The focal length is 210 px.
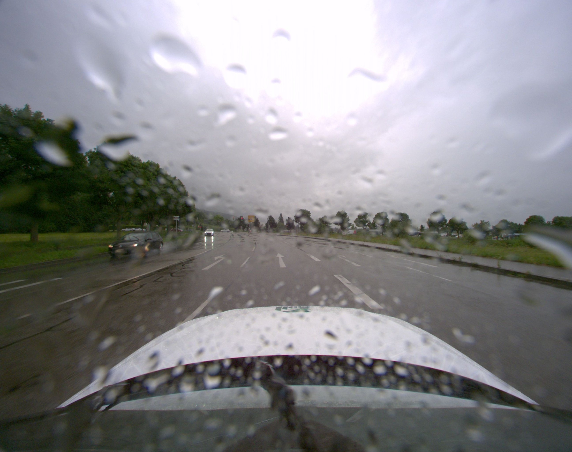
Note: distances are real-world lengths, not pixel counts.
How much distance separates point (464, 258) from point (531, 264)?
227 centimetres

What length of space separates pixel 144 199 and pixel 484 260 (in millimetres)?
33101

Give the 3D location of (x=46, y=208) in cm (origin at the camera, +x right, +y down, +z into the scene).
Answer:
(-1983, -132, 1742)

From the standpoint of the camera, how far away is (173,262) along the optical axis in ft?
35.5

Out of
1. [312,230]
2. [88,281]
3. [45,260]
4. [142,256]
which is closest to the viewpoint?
[88,281]

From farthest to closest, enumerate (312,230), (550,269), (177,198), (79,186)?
(312,230)
(177,198)
(79,186)
(550,269)

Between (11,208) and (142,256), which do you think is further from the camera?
(11,208)

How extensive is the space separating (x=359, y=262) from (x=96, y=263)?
52.9 feet

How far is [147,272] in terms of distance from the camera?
833cm

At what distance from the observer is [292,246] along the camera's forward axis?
1890 cm

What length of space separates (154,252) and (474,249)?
21242 mm

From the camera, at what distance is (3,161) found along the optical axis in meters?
13.6

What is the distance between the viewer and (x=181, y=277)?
7.25m

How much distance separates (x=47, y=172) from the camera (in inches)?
639

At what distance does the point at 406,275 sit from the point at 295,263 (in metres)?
4.42

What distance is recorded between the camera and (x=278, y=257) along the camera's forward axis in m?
11.9

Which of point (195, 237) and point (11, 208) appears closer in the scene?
point (11, 208)

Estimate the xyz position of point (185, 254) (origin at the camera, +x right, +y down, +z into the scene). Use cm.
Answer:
(-698, 194, 1435)

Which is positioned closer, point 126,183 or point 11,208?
point 11,208

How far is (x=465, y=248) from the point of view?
13.8 metres

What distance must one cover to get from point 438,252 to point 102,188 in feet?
87.7

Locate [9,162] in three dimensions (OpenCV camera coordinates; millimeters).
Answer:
(-17707, -3884, 13524)

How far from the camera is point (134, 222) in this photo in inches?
2762
